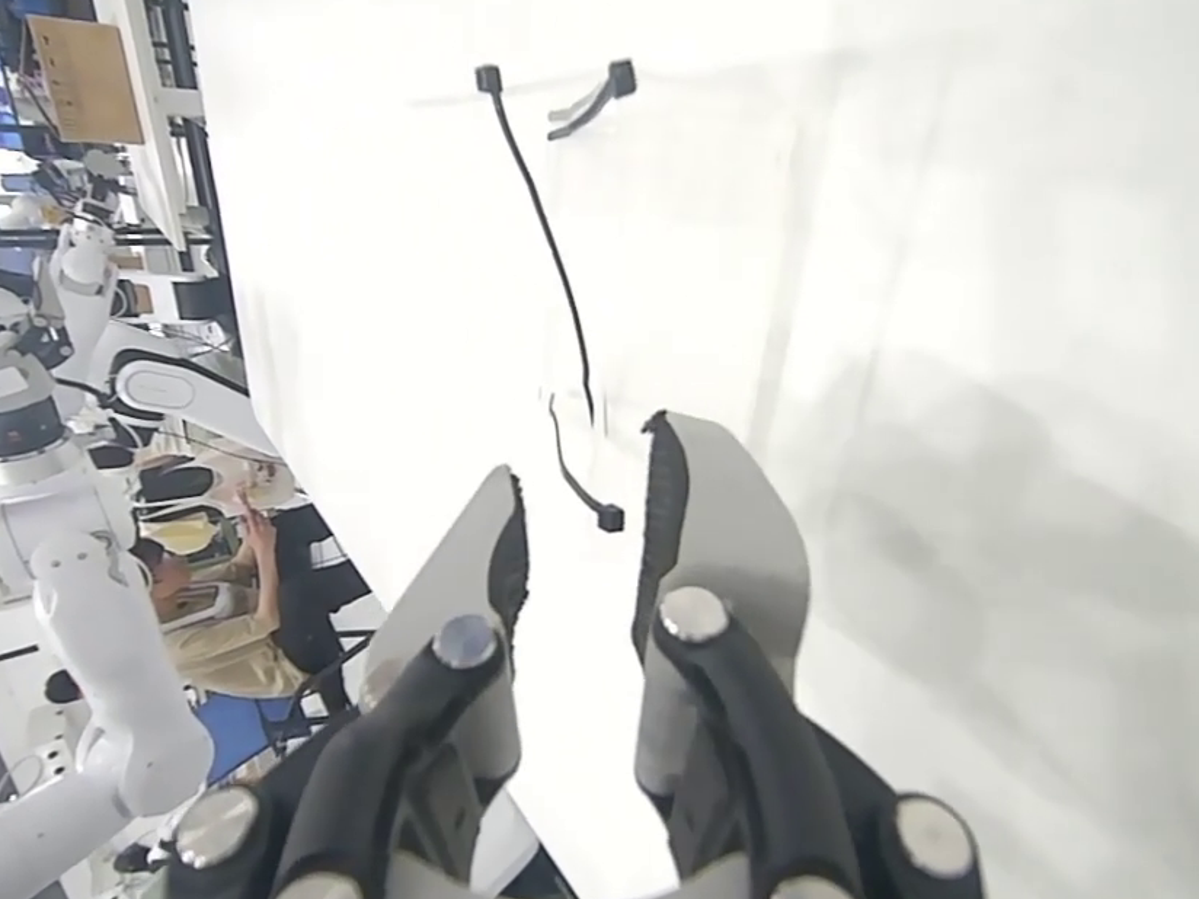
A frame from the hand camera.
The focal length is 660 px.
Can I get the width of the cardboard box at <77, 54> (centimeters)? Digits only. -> 16.4
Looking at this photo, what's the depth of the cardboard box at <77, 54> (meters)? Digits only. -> 1.330
